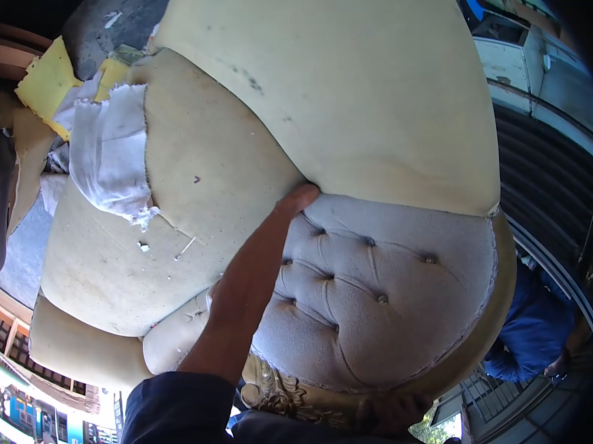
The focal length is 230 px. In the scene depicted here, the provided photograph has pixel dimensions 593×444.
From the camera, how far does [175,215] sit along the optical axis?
1.362 ft

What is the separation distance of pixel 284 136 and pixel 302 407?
53.1 centimetres

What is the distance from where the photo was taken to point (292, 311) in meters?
0.43

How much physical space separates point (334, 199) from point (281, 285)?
21.8cm

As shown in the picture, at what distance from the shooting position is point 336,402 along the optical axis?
11.93 inches

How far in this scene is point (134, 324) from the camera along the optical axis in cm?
57.1

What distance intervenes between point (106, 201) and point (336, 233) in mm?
474

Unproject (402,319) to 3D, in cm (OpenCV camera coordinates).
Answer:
(16.2, 14.3, 29.0)

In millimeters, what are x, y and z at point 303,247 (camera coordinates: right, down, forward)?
(16, 56, 504)

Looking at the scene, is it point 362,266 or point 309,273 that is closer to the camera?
point 362,266

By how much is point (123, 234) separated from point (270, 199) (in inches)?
13.44

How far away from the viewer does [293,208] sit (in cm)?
43.3

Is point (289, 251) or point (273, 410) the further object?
point (289, 251)

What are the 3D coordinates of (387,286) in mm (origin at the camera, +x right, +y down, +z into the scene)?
(151, 104, 341)

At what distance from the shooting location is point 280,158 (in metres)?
0.46

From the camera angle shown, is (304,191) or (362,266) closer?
(362,266)

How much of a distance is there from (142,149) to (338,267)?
43.8 centimetres

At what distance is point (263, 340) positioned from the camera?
1.384 ft

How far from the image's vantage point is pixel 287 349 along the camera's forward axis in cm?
37.9

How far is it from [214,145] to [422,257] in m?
0.41

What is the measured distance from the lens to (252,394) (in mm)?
403
